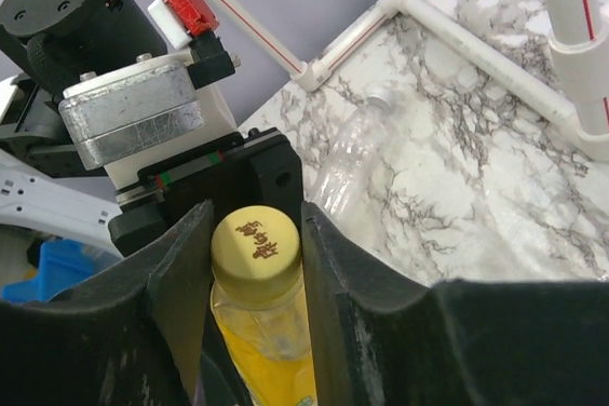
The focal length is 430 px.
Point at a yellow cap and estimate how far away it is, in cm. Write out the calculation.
Pixel: (256, 253)
Edges: (256, 206), (256, 308)
Apparent size = 308 − 206 = 102 px
Real size ≈ 3.2 cm
Distance = focal length × real size ÷ apparent size = 430 × 3.2 ÷ 102 = 13.5 cm
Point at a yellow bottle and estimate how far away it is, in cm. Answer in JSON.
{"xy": [259, 298], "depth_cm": 12.9}
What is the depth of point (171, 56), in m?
0.15
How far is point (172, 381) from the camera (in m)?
0.09
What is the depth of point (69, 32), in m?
0.19
